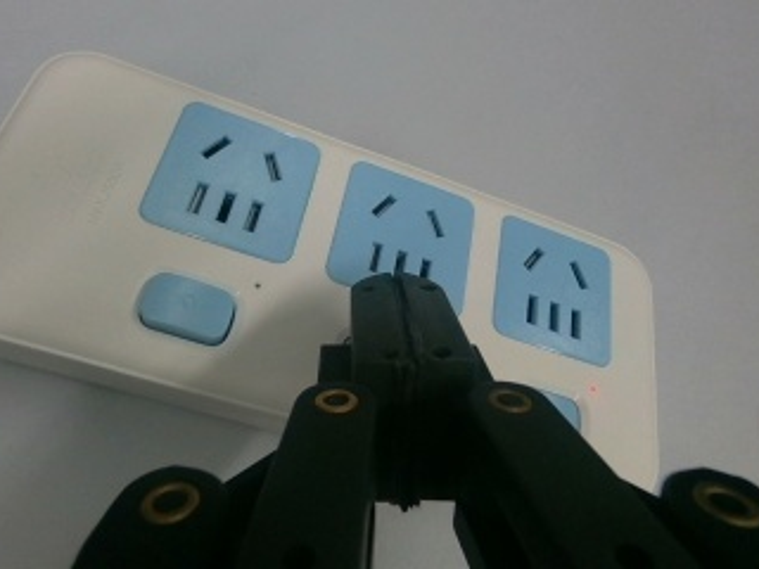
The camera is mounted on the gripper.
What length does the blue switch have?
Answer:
Looks like 1.9 centimeters.
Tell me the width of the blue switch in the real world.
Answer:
Around 1.2 centimeters across.
